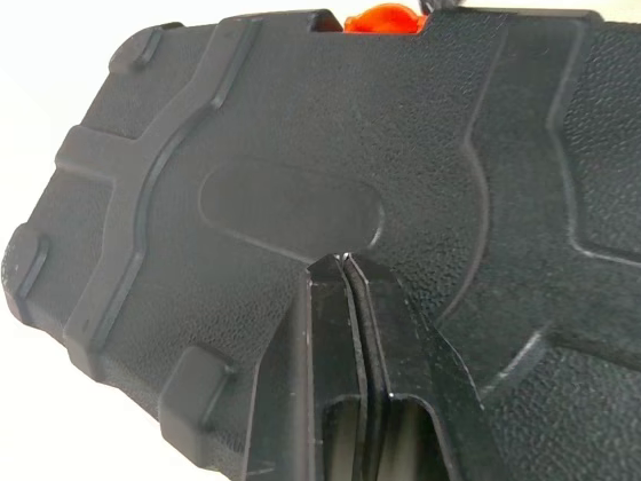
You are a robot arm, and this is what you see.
- I'm trying to tell which is farther from the camera, the surface at <523, 22> or the surface at <56, 249>.
- the surface at <56, 249>
- I'm trying to tell which is farther from the camera, the surface at <197, 273> or the surface at <552, 459>.
- the surface at <197, 273>
- Estimate, in the real 3D scene, the distance from the surface at <584, 141> to the surface at <56, 249>.
- about 16.5 centimetres
- Less than 20 centimetres between the lens and the surface at <584, 141>? Reply YES or NO.
- YES
- Can you estimate how far the surface at <523, 22> is from the surface at <370, 245>?
- about 7.0 centimetres
